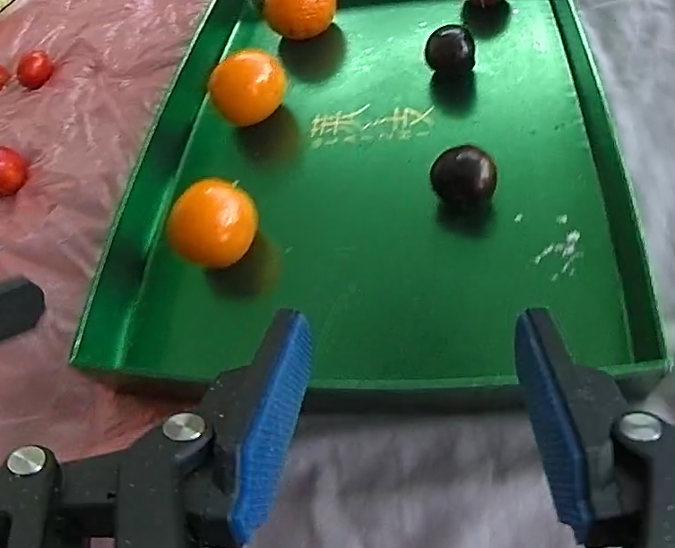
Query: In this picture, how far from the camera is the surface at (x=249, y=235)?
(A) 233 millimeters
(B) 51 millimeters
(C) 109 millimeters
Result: (A) 233 millimeters
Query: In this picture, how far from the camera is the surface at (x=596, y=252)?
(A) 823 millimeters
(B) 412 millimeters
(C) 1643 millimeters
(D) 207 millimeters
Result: (D) 207 millimeters
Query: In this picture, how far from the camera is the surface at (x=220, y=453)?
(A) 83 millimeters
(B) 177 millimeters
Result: (A) 83 millimeters
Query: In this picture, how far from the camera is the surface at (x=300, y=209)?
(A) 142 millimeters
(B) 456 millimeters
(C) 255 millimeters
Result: (C) 255 millimeters
